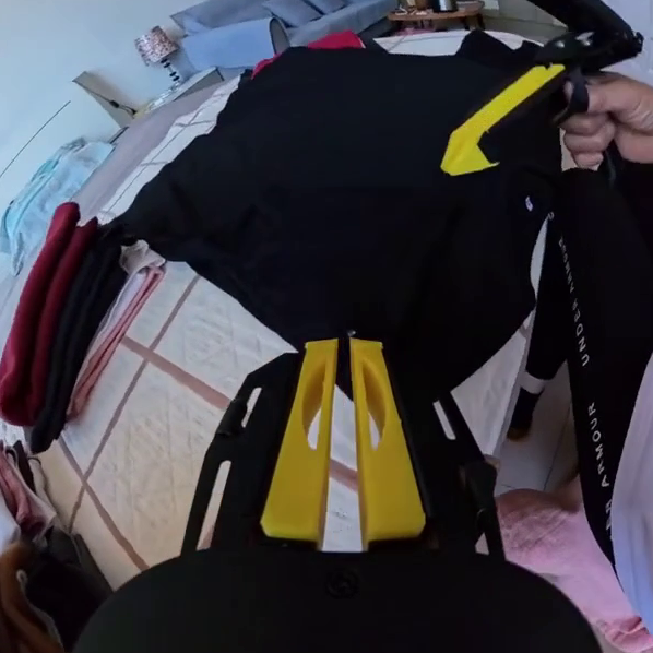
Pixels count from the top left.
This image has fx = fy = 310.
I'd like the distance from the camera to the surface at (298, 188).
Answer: Roughly 14.3 inches from the viewpoint.
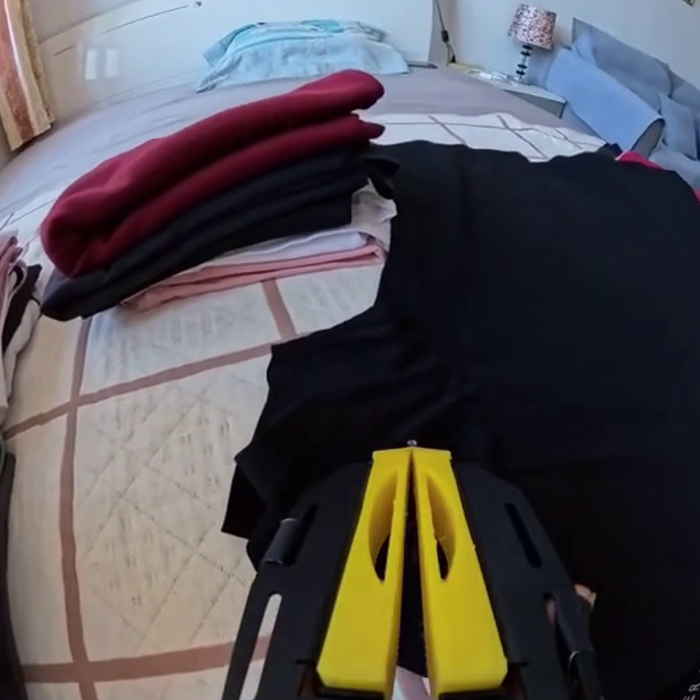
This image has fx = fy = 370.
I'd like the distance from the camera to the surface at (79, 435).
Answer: Roughly 9.5 inches from the viewpoint.
